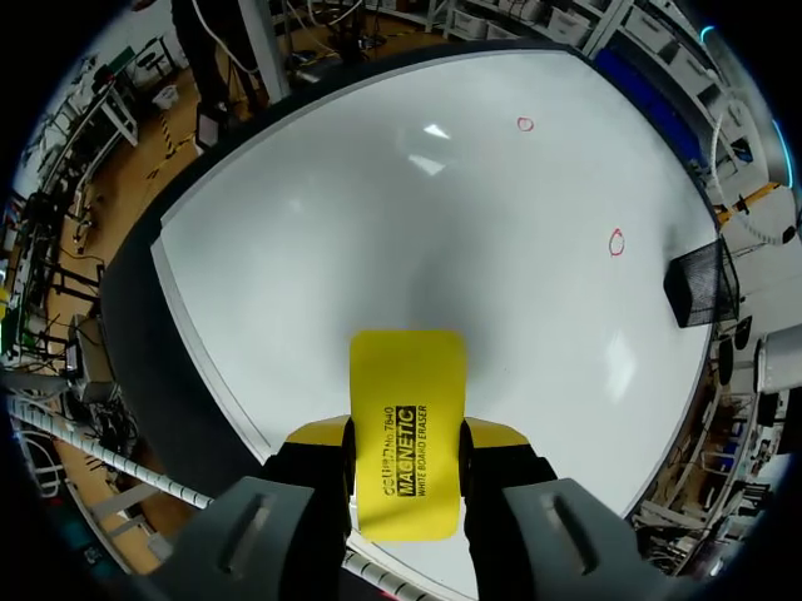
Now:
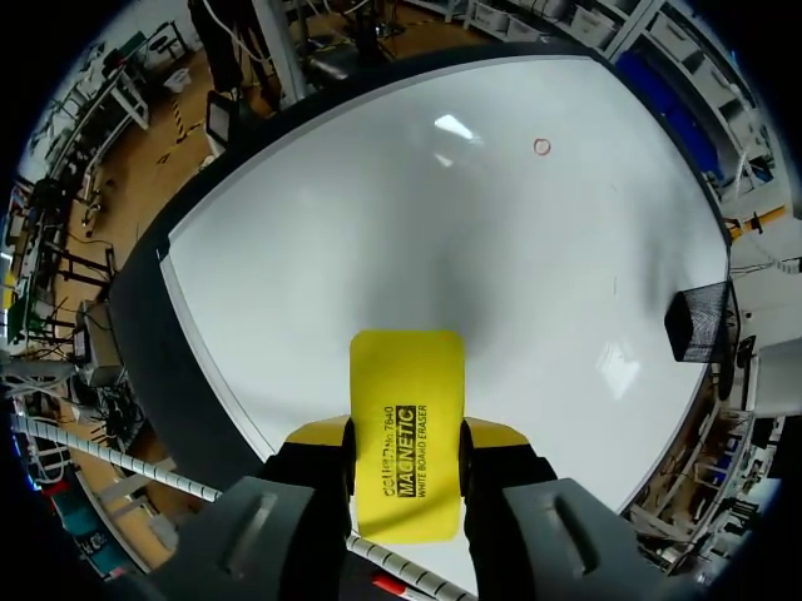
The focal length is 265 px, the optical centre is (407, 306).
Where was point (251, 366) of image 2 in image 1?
[251, 360]
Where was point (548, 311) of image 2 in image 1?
[551, 285]
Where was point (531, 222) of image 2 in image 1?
[525, 203]
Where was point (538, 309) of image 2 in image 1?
[541, 284]
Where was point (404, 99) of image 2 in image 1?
[393, 101]
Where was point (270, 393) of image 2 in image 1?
[271, 389]
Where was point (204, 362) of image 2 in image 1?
[201, 361]
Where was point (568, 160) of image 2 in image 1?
[552, 148]
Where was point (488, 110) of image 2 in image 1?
[473, 107]
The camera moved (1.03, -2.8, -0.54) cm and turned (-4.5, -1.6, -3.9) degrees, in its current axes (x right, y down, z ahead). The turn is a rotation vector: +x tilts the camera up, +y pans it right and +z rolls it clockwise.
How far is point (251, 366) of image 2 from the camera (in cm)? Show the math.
Same point in image 1: (251, 360)
Lens distortion: too large to triangulate
Depth by eye ≈ 17.6 cm
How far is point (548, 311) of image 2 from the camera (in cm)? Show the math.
Same point in image 1: (551, 285)
Lens distortion: too large to triangulate
Depth by eye ≈ 19.4 cm
